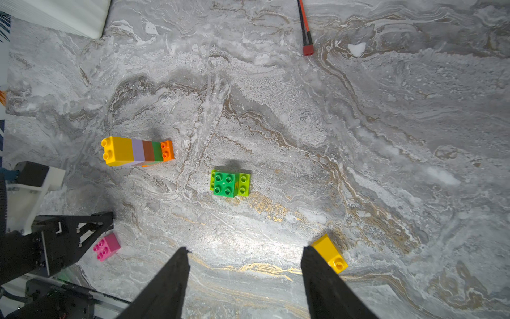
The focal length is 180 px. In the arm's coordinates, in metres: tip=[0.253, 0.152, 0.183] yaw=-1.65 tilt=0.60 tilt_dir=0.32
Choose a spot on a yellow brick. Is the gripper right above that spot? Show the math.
Yellow brick: pixel (324, 247)
Spot straight below the gripper: (278, 203)
Gap right in the image: about 0.061 m
Gap up in the image: about -0.045 m
Image right, in the arm's axes = (cos(yaw), sin(yaw)) = (cos(-1.65), sin(-1.65)) = (-0.079, -0.997)
Image up, in the arm's axes = (-sin(yaw), cos(yaw)) = (0.997, -0.079)
Move = gap right * image right + gap up * image up = 0.061 * (-0.079, -0.997) + (-0.045) * (0.997, -0.079) = (-0.050, -0.057) m
Target = tip + move = (0.253, 0.152) + (-0.050, -0.057) = (0.203, 0.095) m
Distance to move = sqrt((-0.050)^2 + (-0.057)^2) = 0.076 m
Lined up (within 0.02 m)? 0.076 >= 0.02, so no
